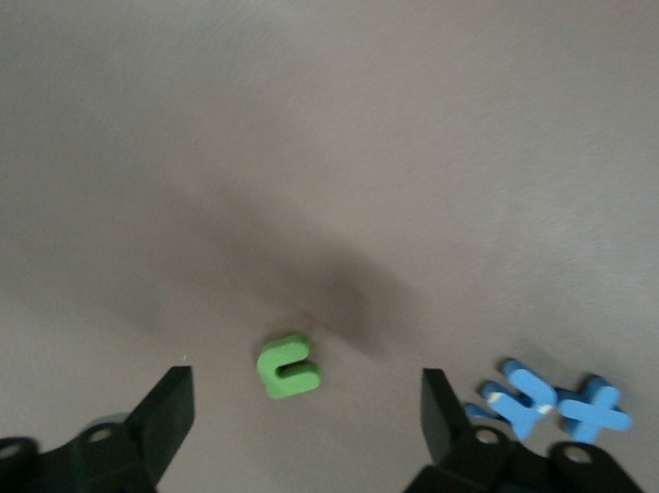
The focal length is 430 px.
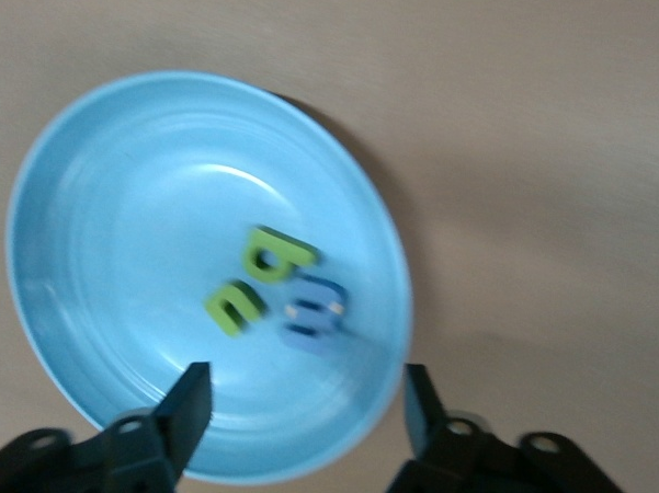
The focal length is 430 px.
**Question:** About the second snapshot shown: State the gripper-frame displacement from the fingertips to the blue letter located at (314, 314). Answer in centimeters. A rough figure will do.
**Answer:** Right: 0 cm, up: 2 cm and forward: 4 cm

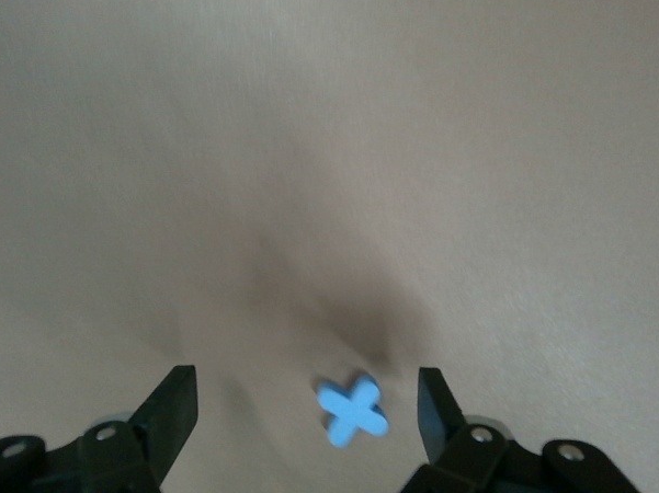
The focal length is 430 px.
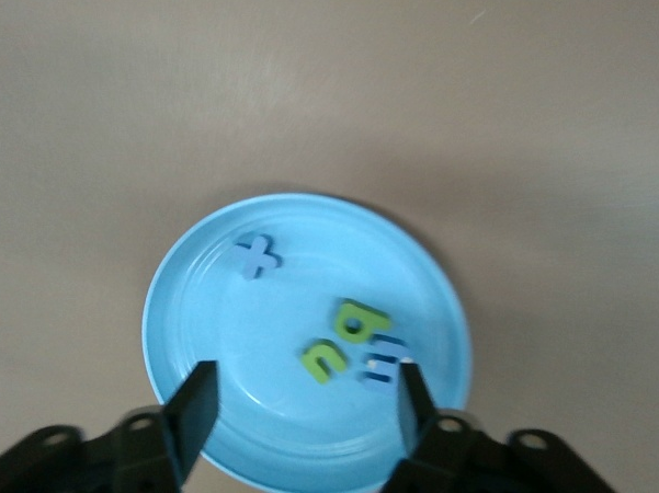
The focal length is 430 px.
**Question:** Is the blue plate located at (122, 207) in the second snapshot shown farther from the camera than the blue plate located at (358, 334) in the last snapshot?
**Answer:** No

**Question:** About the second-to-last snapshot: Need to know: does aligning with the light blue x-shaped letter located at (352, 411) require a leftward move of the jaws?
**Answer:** No

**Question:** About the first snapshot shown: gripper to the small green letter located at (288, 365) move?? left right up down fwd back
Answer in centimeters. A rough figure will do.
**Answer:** Left: 1 cm, up: 0 cm and forward: 2 cm

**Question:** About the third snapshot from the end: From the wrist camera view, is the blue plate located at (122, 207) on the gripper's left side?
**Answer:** Yes

